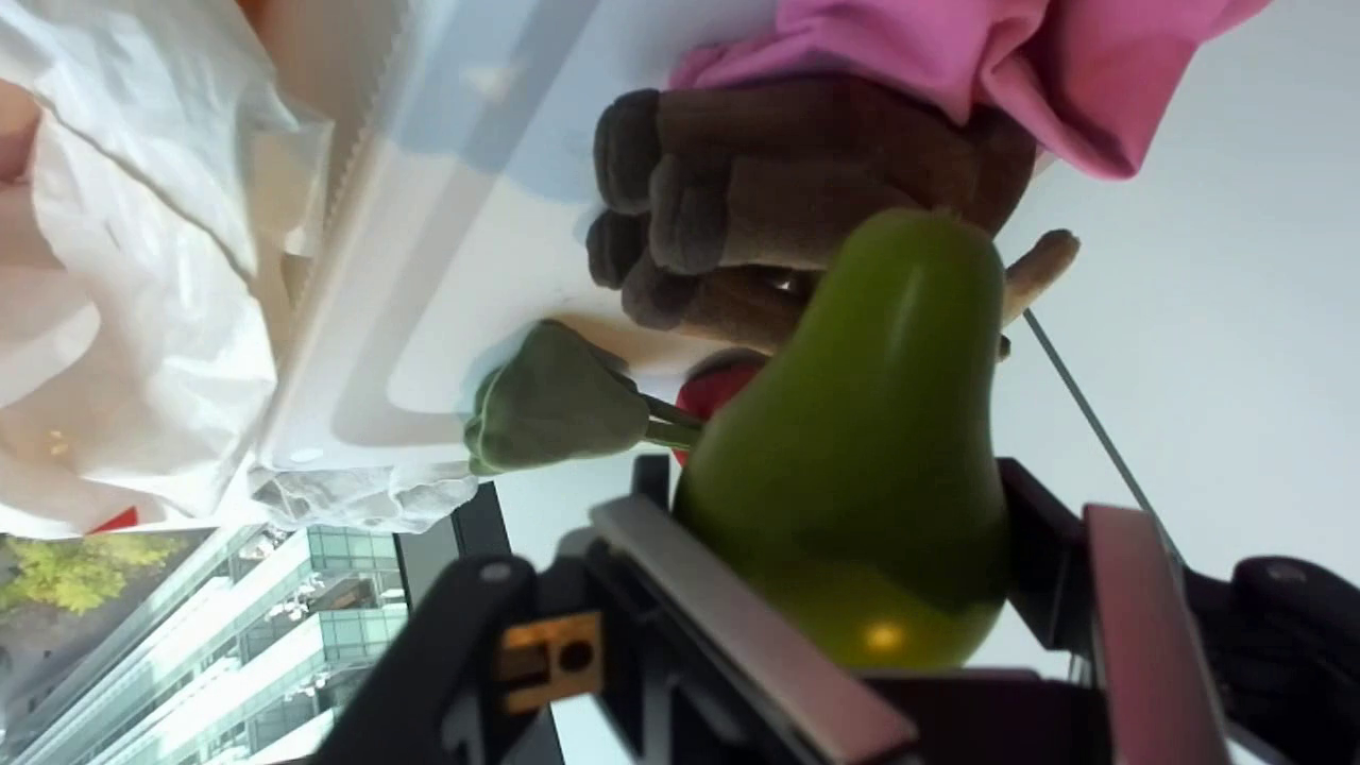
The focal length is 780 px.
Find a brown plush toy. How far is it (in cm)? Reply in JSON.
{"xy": [744, 171], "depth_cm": 19.6}
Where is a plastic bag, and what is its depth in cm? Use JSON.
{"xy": [143, 386], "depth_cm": 25.8}
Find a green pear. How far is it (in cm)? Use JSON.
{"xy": [837, 495], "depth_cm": 12.7}
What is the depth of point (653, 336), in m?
0.38
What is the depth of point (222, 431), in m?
0.27
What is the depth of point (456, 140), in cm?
21.0
